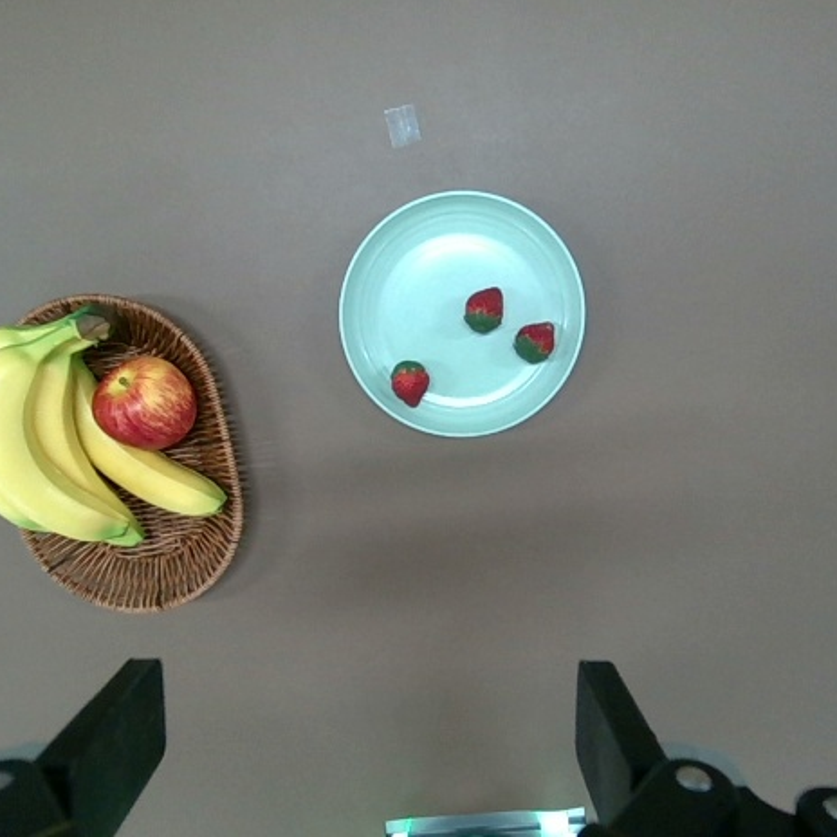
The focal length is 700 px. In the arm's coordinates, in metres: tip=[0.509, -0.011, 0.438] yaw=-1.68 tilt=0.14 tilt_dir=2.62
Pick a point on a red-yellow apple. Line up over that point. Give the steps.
Red-yellow apple: pixel (145, 404)
Where the gripper would land: (432, 375)
Error right in the picture ≈ -0.223 m
Error up in the picture ≈ -0.011 m
Picture right, in the arm's axes = (cos(yaw), sin(yaw)) = (cos(-1.68), sin(-1.68)) = (-0.109, -0.994)
Picture up, in the arm's axes = (-sin(yaw), cos(yaw)) = (0.994, -0.109)
Move = error right × picture right + error up × picture up = -0.223 × (-0.109, -0.994) + (-0.011) × (0.994, -0.109) = (0.013, 0.223) m
New position = tip + move = (0.509, -0.011) + (0.013, 0.223) = (0.522, 0.212) m
Distance to move = √(0.013² + 0.223²) = 0.223 m
Lined up already (within 0.02 m)? 0.223 ≥ 0.02, so no
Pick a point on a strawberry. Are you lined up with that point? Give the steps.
Strawberry: pixel (486, 305)
Where the gripper would land: (432, 375)
Error right in the picture ≈ 0.044 m
Error up in the picture ≈ 0.059 m
Picture right, in the arm's axes = (cos(yaw), sin(yaw)) = (cos(-1.68), sin(-1.68)) = (-0.109, -0.994)
Picture up, in the arm's axes = (-sin(yaw), cos(yaw)) = (0.994, -0.109)
Move = error right × picture right + error up × picture up = 0.044 × (-0.109, -0.994) + 0.059 × (0.994, -0.109) = (0.054, -0.050) m
New position = tip + move = (0.509, -0.011) + (0.054, -0.050) = (0.563, -0.061) m
Distance to move = √(0.054² + (-0.050)²) = 0.074 m
Lined up (within 0.02 m)? 0.074 ≥ 0.02, so no
